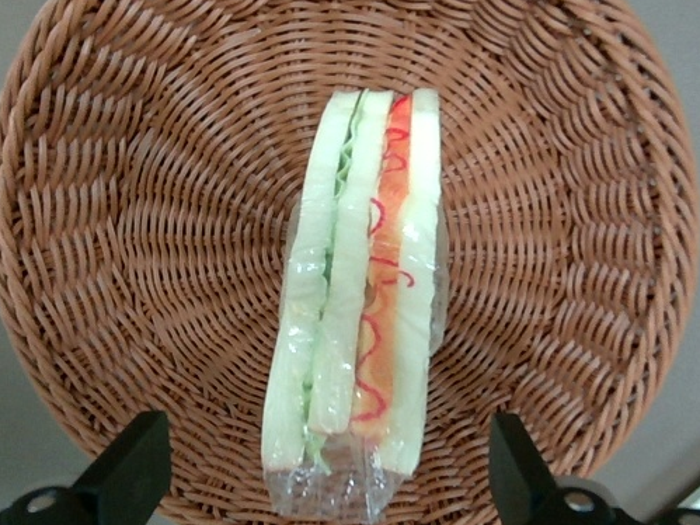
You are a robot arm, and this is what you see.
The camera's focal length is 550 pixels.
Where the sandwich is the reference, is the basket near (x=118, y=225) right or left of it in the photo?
Left.
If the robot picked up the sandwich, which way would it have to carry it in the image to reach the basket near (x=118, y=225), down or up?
Up.
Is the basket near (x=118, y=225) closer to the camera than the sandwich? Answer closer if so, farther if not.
Farther.
